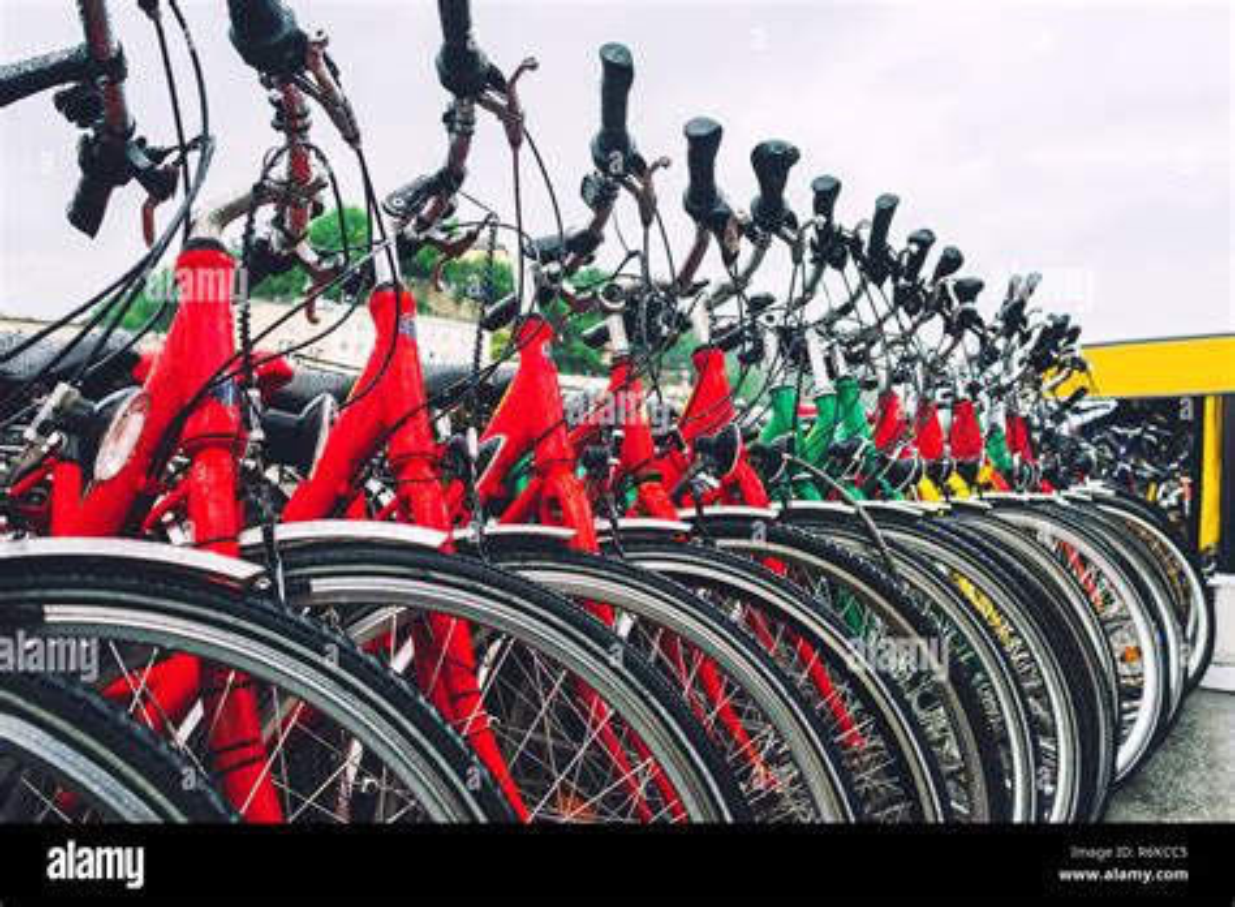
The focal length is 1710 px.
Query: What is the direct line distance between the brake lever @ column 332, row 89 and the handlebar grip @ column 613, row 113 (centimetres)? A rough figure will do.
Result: 31
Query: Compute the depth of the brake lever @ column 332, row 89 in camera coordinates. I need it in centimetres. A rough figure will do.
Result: 122
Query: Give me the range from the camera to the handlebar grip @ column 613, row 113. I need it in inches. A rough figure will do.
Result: 57
